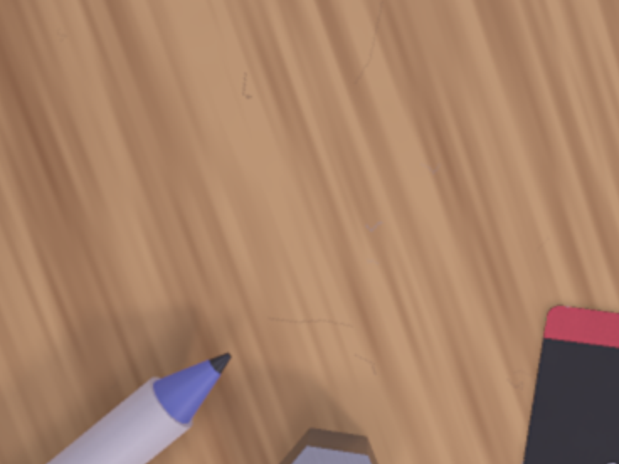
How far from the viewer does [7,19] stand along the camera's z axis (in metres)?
0.230

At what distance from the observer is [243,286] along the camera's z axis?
0.774 ft

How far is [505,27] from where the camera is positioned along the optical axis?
22.4 cm

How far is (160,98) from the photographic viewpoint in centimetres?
23.1

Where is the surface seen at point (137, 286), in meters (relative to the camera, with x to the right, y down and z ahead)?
(-0.043, 0.014, 0.237)

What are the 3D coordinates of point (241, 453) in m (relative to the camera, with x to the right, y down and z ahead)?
(-0.017, 0.056, 0.242)

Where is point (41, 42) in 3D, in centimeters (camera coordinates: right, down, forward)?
(-6.4, -4.6, 23.1)

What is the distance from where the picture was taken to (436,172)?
0.230 m

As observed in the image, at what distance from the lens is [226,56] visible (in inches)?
9.00

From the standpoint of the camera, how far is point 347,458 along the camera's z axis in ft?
0.742

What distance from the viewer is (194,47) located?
0.229m

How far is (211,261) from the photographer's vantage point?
235 mm
